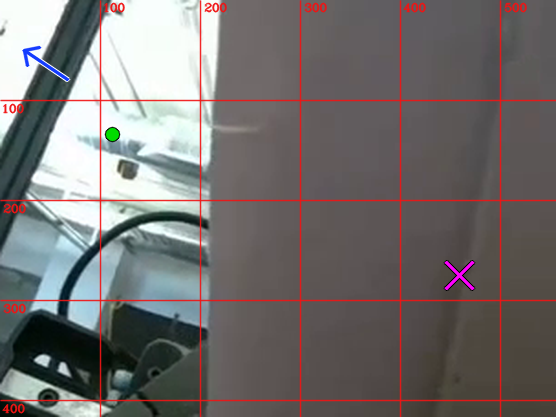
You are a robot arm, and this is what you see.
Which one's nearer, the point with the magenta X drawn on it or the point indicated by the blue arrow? The point with the magenta X drawn on it
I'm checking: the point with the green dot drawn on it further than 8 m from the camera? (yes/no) No
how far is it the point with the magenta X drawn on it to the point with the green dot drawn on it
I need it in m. 3.75 m
